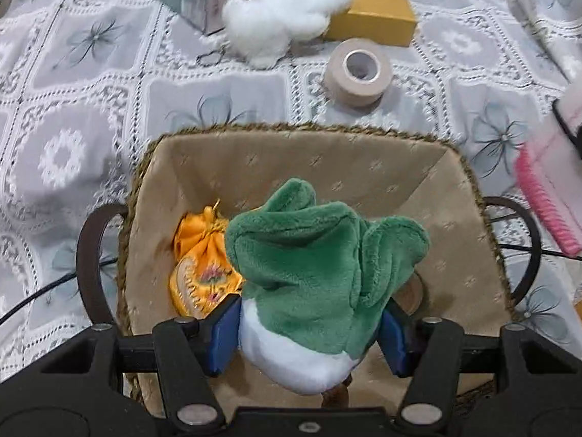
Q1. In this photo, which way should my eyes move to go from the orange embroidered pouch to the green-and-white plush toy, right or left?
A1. right

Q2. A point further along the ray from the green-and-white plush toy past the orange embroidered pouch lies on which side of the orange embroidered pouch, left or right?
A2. left

